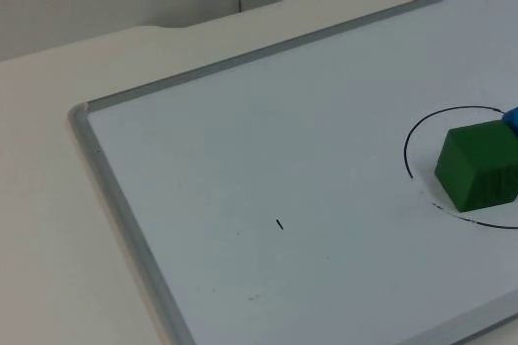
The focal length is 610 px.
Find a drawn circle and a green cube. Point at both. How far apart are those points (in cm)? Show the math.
Drawn circle: pixel (439, 207), depth ≈ 51.6 cm
Green cube: pixel (485, 164), depth ≈ 48.1 cm
Difference across the image ≈ 4.0 cm
Depth difference = 51.6 − 48.1 = 3.5 cm
Straight-line distance = √(difference across the image² + depth difference²) = √(4.0² + 3.5²) = 5.3 cm
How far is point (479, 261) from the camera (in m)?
0.48
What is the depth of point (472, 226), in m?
0.50
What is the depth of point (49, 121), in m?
0.62
